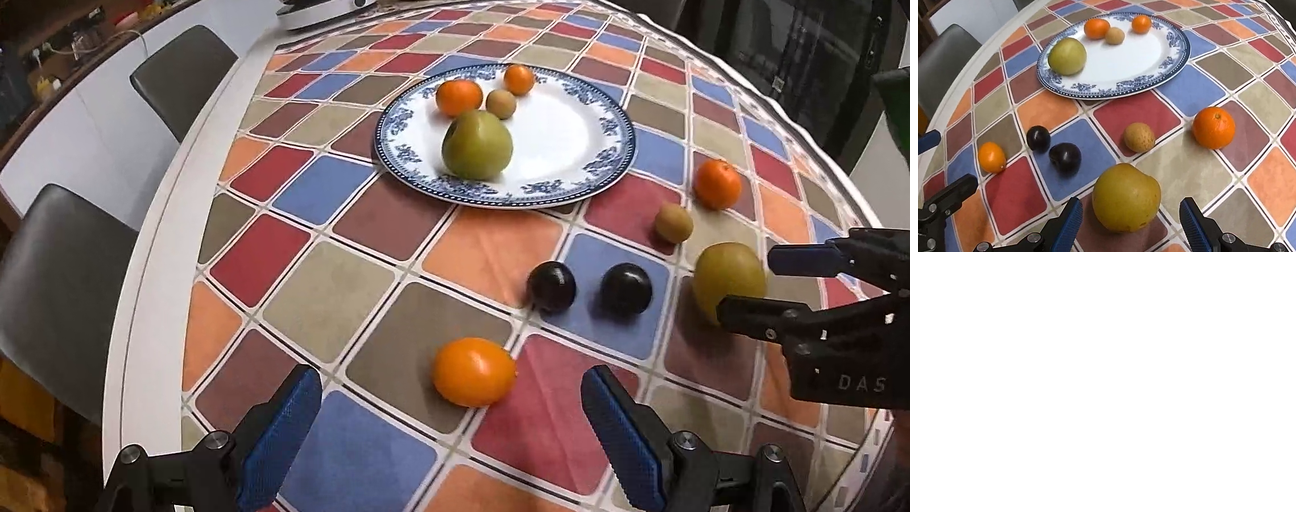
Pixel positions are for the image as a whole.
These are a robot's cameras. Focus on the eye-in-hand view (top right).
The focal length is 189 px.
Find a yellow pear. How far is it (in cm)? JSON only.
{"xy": [1127, 198], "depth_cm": 11.3}
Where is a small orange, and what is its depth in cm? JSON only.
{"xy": [991, 158], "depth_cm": 15.5}
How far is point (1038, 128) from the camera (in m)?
0.167
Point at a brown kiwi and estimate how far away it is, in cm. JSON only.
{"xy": [1139, 137], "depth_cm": 15.6}
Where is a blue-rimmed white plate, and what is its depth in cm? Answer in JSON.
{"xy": [1128, 74], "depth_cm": 21.4}
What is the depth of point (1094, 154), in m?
0.175
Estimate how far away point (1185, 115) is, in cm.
18.8
